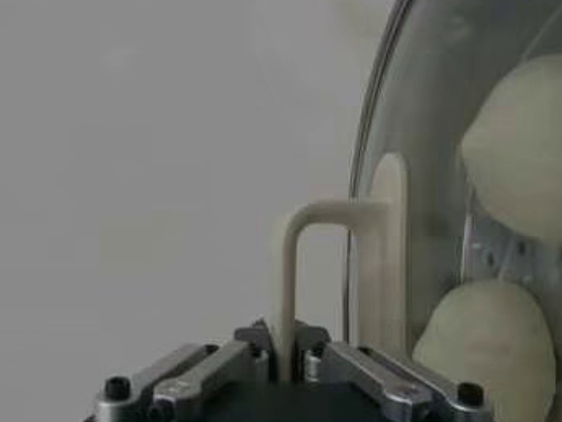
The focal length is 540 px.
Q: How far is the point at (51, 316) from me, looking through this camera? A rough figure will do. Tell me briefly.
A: 46 cm or so.
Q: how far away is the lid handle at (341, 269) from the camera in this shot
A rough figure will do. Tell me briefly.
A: Close to 51 cm.
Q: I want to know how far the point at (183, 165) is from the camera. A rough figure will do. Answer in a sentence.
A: It's roughly 49 cm from the lens.
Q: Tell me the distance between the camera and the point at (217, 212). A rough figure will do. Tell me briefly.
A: About 49 cm.
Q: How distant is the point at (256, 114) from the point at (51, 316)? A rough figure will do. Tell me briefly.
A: 26 cm
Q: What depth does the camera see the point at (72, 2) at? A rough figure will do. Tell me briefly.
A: Somewhere near 51 cm.
